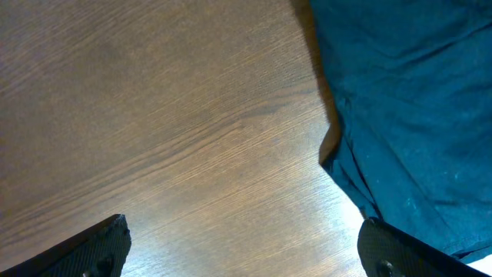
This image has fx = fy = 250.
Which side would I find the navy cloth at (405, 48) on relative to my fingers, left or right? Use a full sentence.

Relative to the gripper, the navy cloth is on the right.

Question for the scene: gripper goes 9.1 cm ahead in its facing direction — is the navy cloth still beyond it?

yes

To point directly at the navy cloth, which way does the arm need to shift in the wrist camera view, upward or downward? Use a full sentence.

Seen from the hand camera, aiming at the navy cloth calls for a shift up.

